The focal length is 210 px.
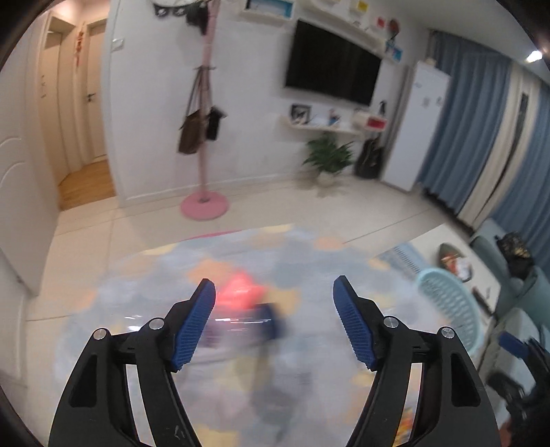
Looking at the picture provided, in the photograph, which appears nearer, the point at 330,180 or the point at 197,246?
the point at 197,246

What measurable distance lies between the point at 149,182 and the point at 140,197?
0.157m

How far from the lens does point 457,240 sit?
40.23 inches

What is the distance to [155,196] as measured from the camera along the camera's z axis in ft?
4.891

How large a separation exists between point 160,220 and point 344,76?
76.41 inches

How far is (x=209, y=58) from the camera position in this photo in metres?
0.875

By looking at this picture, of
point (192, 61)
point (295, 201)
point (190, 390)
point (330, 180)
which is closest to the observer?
point (190, 390)

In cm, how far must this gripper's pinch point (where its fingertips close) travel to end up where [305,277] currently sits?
14.8

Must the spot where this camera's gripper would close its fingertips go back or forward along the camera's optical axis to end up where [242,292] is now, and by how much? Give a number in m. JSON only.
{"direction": "forward", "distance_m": 0.090}

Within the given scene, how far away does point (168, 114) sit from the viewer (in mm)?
1156

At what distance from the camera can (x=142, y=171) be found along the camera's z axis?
132.3 cm

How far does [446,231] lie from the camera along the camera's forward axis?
1.071 m

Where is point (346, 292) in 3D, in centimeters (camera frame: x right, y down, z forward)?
(3.4, 3.1, 9.4)

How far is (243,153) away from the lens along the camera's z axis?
64.86 inches

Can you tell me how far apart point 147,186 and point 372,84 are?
229.1 cm

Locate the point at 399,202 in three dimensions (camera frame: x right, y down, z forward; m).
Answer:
(1.431, -0.296, 2.137)

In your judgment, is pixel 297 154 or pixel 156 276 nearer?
pixel 156 276

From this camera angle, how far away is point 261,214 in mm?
1558

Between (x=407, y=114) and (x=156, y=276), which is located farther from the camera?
(x=407, y=114)

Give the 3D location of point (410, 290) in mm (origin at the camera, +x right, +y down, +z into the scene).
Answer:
(212, 97, 273)

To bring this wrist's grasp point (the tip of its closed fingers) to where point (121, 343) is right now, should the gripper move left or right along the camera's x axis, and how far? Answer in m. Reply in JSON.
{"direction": "left", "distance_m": 0.061}

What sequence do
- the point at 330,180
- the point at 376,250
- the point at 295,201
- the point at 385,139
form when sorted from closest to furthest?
the point at 376,250, the point at 295,201, the point at 330,180, the point at 385,139

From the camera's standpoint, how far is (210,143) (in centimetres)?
145.8

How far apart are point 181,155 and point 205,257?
140.8 cm

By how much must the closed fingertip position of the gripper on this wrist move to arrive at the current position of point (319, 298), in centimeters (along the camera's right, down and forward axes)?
(5.6, 5.3, 12.0)

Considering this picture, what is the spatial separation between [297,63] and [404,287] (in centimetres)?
164.9

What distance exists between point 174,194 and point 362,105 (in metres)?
2.019
